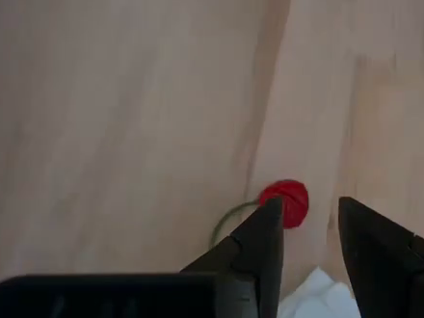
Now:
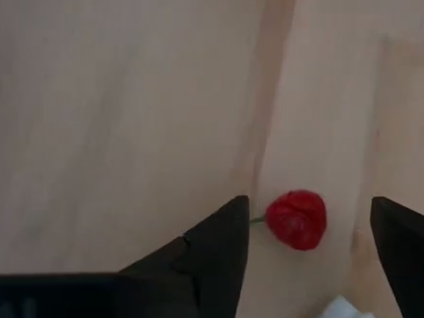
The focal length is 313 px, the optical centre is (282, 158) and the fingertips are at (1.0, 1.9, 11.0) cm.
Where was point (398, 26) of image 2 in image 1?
[371, 47]
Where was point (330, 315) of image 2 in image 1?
[309, 283]
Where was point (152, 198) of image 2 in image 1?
[163, 187]
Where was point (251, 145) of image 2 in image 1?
[247, 143]
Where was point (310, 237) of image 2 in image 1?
[295, 217]
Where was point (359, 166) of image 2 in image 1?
[336, 161]
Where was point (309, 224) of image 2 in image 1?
[295, 207]
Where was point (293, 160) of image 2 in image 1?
[282, 155]
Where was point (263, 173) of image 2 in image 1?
[257, 165]
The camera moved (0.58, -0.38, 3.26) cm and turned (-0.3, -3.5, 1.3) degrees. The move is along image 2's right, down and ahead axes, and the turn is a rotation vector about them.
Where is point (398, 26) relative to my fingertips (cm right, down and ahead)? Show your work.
Match in image 1: (371, 47)
Lens distortion: small
Corrected for the turn = (371, 47) rotated by (0.3, 3.5, -1.3) degrees = (390, 41)
Shift in y = 41 - 26 = 15 px
Pixels from centre = 41 - 158 = -117 px
Depth = (focal length × move down - pixels from centre × move ahead) / shift = (313 × (-0.38) - (-117) × 3.26) / 15 = (-118.94 - (-381.42)) / 15 = 262.48 / 15 = 17.5 cm
Right of the camera = (x - centre x) × depth / focal length = (398 - 282) × 17.5 / 313 = 6.5 cm
Down from the camera = (y - centre y) × depth / focal length = (26 - 158) × 17.5 / 313 = -7.4 cm
Offset = (right, down, depth) - fingertips = (6.5, -7.4, 17.5) - (1.0, 1.9, 11.0) = (5.5, -9.3, 6.5) cm
Is that point where the fingertips would close? no
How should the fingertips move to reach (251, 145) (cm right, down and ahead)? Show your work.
Match in image 1: (247, 143)
Lens distortion: small
Corrected for the turn = (247, 143) rotated by (0.3, 3.5, -1.3) degrees = (266, 142)
Shift in x = 266 - 251 = 15 px
Pixels from centre = 266 - 282 = -16 px
Depth = (focal length × move right - pixels from centre × move ahead) / shift = (313 × 0.58 - (-16) × 3.26) / 15 = (181.54 - (-52.16)) / 15 = 233.7 / 15 = 15.6 cm
Right of the camera = (x - centre x) × depth / focal length = (251 - 282) × 15.6 / 313 = -1.5 cm
Down from the camera = (y - centre y) × depth / focal length = (145 - 158) × 15.6 / 313 = -0.6 cm
Offset = (right, down, depth) - fingertips = (-1.5, -0.6, 15.6) - (1.0, 1.9, 11.0) = (-2.5, -2.5, 4.6) cm
Is that point where the fingertips would close? no
